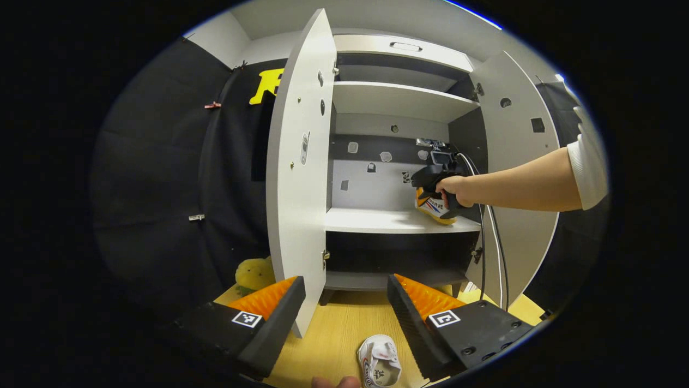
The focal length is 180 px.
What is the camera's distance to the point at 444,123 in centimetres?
61.9

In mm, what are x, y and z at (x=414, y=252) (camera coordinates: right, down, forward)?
(284, 271, 630)

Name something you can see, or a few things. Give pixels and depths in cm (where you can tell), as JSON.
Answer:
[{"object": "shoe cabinet", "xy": [400, 101], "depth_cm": 49.1}, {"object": "yellow plush toy", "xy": [254, 273], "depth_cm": 48.4}, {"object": "wooden floor", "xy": [334, 330]}]

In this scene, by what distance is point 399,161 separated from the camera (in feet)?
2.17

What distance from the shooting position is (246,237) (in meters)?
0.84

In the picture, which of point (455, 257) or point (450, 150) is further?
point (450, 150)

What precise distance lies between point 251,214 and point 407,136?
87.0cm

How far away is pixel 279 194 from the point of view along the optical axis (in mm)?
173

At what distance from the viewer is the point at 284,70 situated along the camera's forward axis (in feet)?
0.50

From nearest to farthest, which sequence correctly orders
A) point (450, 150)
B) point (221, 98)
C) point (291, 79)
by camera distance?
point (291, 79)
point (450, 150)
point (221, 98)

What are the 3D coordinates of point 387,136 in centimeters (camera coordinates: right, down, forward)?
(17.4, -26.4, 65.0)

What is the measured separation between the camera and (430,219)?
49.5 centimetres

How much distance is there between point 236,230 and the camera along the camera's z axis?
2.685ft

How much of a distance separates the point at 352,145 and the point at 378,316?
2.292 feet

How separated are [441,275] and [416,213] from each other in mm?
275

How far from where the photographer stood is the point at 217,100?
0.69 metres

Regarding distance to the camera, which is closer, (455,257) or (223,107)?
(455,257)

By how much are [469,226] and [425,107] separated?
471mm
